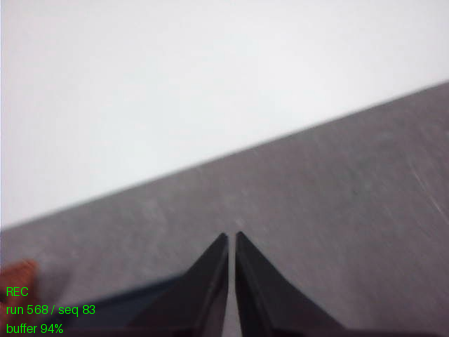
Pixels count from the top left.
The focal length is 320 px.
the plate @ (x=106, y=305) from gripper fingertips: 40.3 cm
